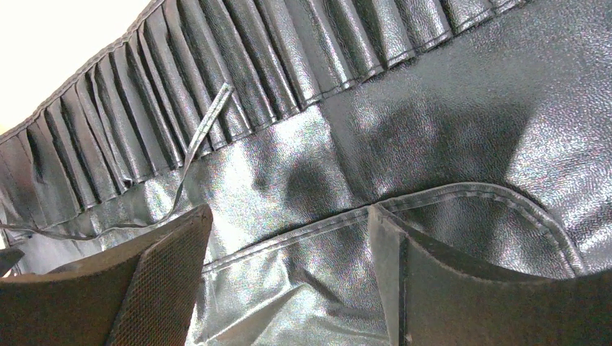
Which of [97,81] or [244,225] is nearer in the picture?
[244,225]

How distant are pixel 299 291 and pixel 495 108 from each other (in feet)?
0.447

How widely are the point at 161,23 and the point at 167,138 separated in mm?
68

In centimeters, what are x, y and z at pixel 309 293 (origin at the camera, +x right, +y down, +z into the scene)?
(0.4, 7.0, 17.8)

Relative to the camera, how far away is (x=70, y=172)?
0.248 m

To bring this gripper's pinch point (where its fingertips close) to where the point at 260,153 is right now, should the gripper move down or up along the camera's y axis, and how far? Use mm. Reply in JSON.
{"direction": "up", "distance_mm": 29}

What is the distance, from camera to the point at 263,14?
15.6 centimetres

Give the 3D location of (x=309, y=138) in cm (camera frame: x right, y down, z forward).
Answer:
(0.3, -1.7, 15.9)

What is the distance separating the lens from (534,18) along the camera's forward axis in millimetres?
113

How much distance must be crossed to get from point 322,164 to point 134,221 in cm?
15.6

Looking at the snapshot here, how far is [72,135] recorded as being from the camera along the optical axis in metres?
0.237

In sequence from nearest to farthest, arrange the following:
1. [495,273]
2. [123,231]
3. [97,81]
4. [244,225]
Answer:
1. [495,273]
2. [244,225]
3. [97,81]
4. [123,231]

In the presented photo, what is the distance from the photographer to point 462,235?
0.138m

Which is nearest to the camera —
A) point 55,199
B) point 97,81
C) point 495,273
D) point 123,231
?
point 495,273

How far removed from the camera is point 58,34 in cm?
22.3

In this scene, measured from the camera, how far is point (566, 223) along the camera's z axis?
0.399ft

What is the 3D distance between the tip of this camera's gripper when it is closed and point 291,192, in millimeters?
22

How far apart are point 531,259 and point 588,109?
63mm

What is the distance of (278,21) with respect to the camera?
15.0 centimetres

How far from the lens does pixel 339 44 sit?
14.2cm

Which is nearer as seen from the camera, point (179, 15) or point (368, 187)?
point (368, 187)

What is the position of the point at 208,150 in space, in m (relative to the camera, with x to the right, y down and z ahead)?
(-0.056, -0.012, 0.185)

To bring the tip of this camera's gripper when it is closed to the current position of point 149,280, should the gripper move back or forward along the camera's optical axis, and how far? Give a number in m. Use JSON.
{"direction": "back", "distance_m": 0.063}

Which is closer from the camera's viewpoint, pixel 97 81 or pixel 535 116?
pixel 535 116

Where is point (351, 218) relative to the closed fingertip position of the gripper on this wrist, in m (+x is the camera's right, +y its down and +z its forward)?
(0.030, 0.004, 0.009)

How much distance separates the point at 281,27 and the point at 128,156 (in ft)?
0.447

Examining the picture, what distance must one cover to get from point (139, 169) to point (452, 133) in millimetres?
190
